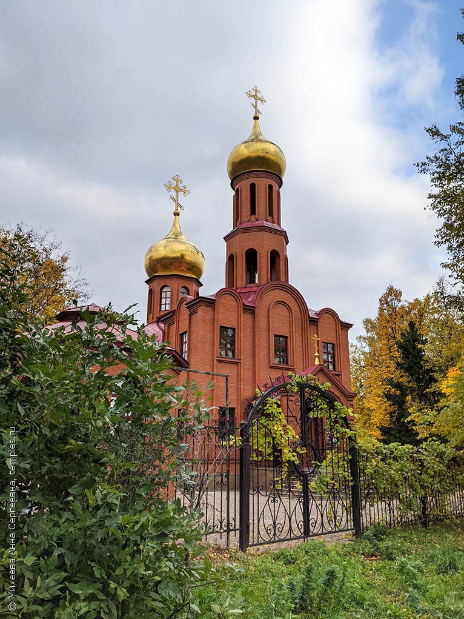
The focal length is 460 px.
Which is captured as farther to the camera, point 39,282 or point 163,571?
point 39,282

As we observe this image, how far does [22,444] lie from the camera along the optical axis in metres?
2.13

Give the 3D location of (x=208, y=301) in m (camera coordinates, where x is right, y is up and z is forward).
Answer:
(-0.99, 0.33, 19.25)

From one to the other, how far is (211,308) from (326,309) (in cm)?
625

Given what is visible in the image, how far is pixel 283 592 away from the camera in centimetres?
451

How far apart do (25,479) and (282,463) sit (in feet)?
21.8

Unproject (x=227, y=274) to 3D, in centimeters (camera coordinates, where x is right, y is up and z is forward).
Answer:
(-24, 181, 2400)

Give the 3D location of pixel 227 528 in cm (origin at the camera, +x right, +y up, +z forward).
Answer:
(-7, -322, 685)

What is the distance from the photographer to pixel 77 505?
2042 millimetres

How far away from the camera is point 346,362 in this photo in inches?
870

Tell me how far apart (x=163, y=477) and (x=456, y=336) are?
18871mm

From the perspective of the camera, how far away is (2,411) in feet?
7.27

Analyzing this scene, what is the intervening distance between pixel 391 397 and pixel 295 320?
5.66m

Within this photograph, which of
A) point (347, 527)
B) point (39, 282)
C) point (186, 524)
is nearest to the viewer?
point (186, 524)

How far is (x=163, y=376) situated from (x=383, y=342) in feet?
83.7

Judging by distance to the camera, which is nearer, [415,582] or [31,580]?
[31,580]

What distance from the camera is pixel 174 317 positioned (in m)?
21.6

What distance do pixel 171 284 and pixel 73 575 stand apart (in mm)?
26475

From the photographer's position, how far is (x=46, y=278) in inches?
749

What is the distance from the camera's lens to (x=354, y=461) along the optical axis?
844 cm

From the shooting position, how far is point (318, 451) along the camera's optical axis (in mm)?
8795

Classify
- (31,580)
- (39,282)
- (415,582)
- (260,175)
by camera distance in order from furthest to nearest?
(260,175)
(39,282)
(415,582)
(31,580)

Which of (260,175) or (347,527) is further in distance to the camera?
(260,175)
